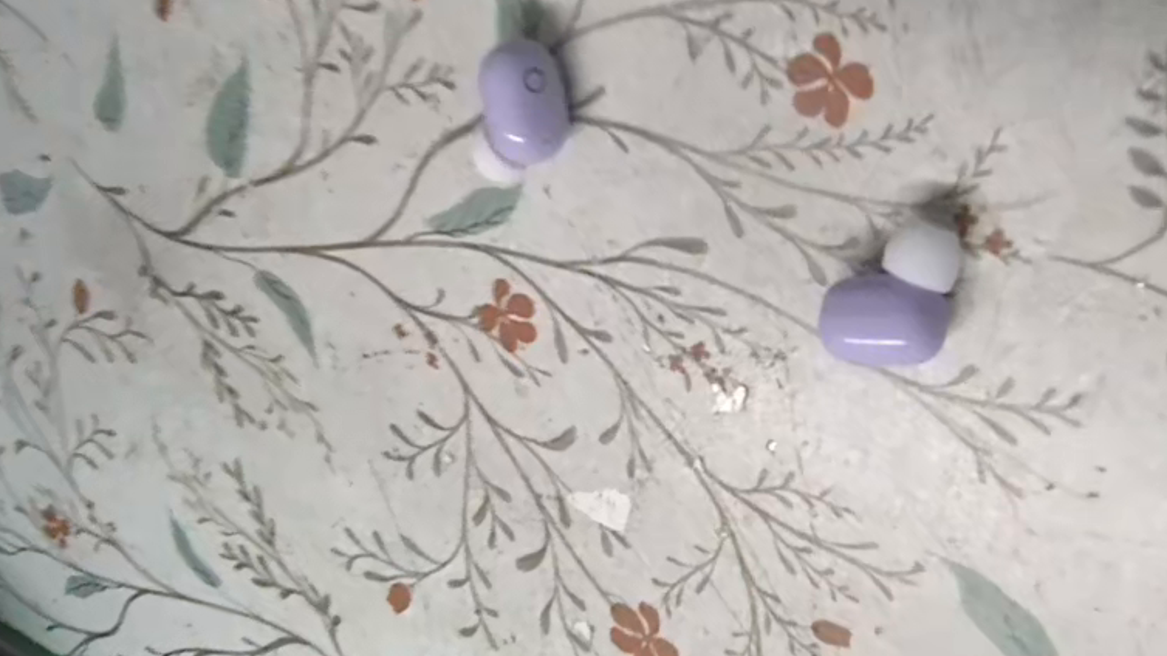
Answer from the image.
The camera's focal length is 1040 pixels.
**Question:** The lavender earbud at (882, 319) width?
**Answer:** About 18 millimeters

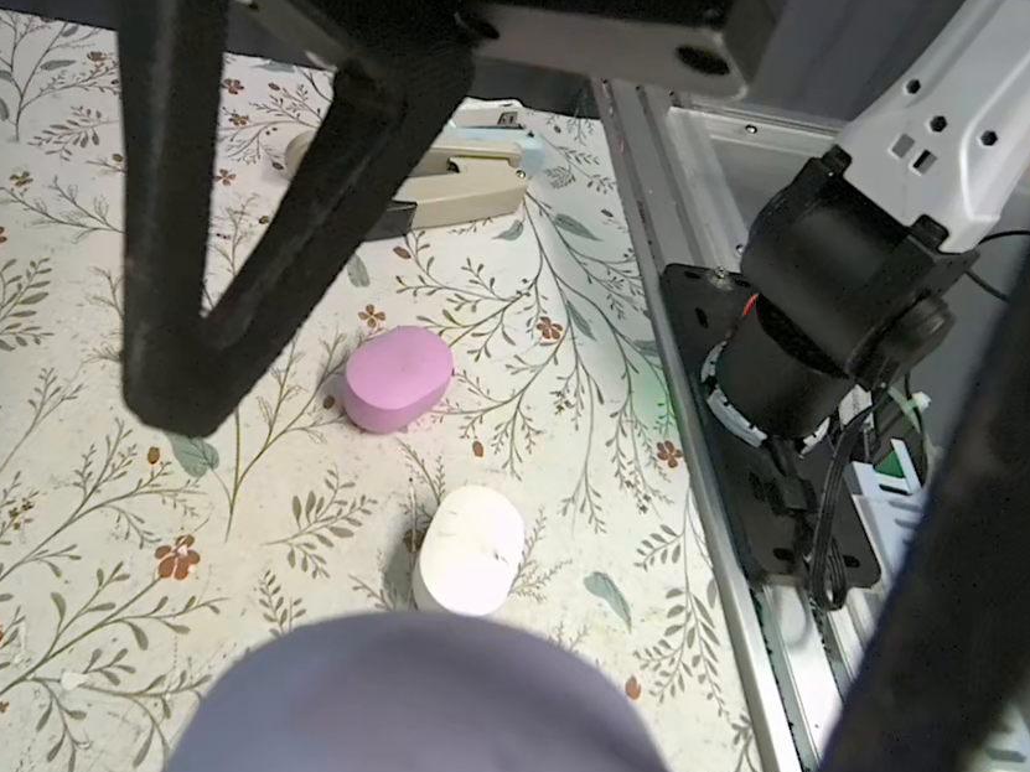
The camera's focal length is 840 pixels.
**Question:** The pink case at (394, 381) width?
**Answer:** About 61 millimeters

